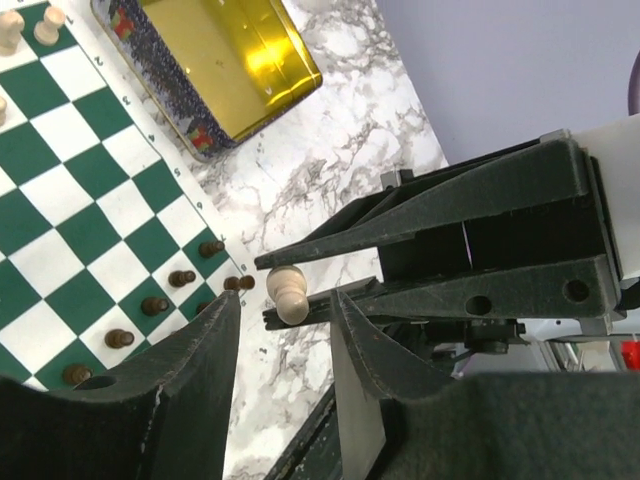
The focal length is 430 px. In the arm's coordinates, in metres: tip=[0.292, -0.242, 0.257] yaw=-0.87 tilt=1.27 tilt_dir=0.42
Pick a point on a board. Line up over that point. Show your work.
Board: pixel (46, 212)
Where the gripper would land: (77, 338)
Error right in the picture ≈ -0.035 m
Error up in the picture ≈ 0.089 m
Picture right, in the arm's axes = (cos(yaw), sin(yaw)) = (cos(-0.87), sin(-0.87)) = (0.645, -0.764)
Picture up, in the arm's axes = (-sin(yaw), cos(yaw)) = (0.764, 0.645)
Move = error right × picture right + error up × picture up = -0.035 × (0.645, -0.764) + 0.089 × (0.764, 0.645) = (0.045, 0.084) m
New position = tip + move = (0.292, -0.242) + (0.045, 0.084) = (0.337, -0.158) m
Length of the move = √(0.045² + 0.084²) = 0.095 m
Lined up to begin with (within 0.02 m)? 0.095 ≥ 0.02, so no
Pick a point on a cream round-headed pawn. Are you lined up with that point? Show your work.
Cream round-headed pawn: pixel (284, 280)
Where the gripper would land: (77, 338)
Error right in the picture ≈ 0.010 m
Error up in the picture ≈ 0.010 m
Picture right, in the arm's axes = (cos(yaw), sin(yaw)) = (cos(-0.87), sin(-0.87)) = (0.645, -0.764)
Picture up, in the arm's axes = (-sin(yaw), cos(yaw)) = (0.764, 0.645)
Move = error right × picture right + error up × picture up = 0.010 × (0.645, -0.764) + 0.010 × (0.764, 0.645) = (0.014, -0.001) m
New position = tip + move = (0.292, -0.242) + (0.014, -0.001) = (0.306, -0.243) m
Length of the move = √(0.014² + (-0.001)²) = 0.014 m
Lined up (within 0.02 m)? 0.014 < 0.02, so yes
